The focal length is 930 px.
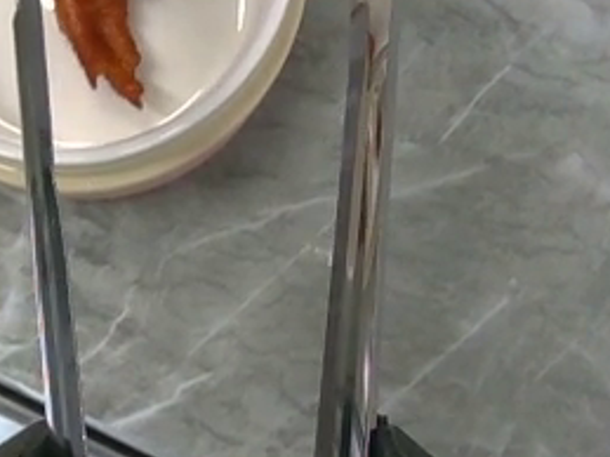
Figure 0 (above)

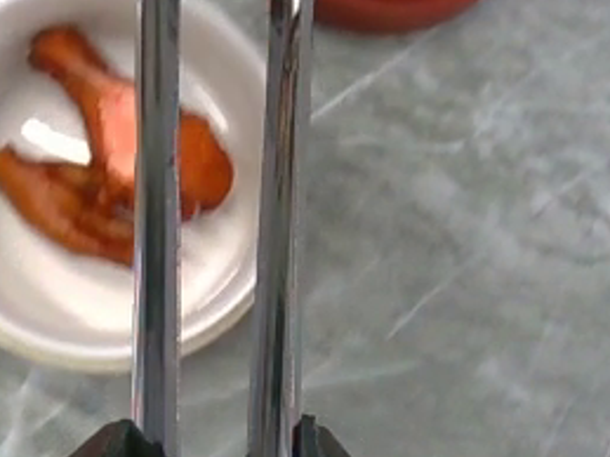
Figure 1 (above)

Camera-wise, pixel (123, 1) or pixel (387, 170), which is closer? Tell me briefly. Pixel (123, 1).
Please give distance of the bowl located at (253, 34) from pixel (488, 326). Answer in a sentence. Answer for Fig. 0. They're about 4.5 inches apart.
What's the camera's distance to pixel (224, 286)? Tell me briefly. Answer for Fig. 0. Roughly 10.6 inches from the viewpoint.
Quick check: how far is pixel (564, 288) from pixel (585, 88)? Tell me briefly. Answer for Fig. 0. Roughly 2.4 inches.
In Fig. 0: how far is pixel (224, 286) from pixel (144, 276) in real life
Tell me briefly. Straight line: 0.9 inches.
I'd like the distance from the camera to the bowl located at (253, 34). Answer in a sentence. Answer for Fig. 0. I'd estimate 8.9 inches.
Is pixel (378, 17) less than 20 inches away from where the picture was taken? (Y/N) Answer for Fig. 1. Y
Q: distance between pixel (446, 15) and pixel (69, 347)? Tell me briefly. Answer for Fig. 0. Estimated: 5.8 inches.
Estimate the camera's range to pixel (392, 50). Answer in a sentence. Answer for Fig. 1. That's 13.5 inches.
